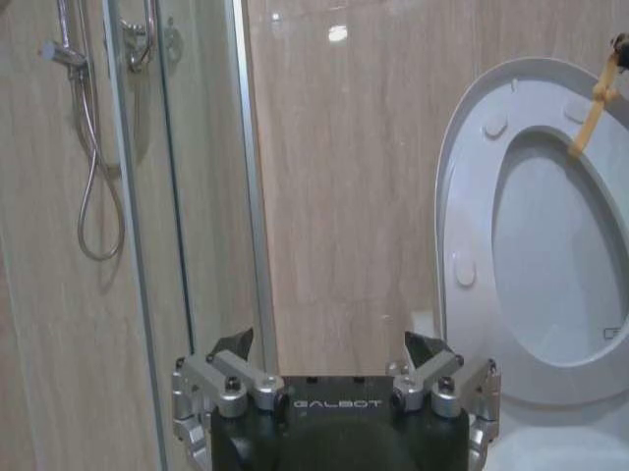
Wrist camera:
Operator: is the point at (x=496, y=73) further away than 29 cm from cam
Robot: Yes
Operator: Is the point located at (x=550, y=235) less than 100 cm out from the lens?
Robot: Yes
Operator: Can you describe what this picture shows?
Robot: A robot gripper is in a bathroom, facing a toilet with its seat up on the right and a glass shower enclosure with a hand shower on the left.
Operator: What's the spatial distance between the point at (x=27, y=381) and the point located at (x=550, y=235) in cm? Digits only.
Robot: 146.7
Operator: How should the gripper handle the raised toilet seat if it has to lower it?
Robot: Hold the rim and lower it slowly.
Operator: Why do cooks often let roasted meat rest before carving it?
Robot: Resting helps the meat hold on to its juices when it is cut.
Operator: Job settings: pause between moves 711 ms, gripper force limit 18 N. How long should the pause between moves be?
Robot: 711 ms
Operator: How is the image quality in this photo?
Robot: The picture is a little soft and grainy, but the main objects are easy to make out.
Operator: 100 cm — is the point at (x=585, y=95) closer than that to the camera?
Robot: Yes
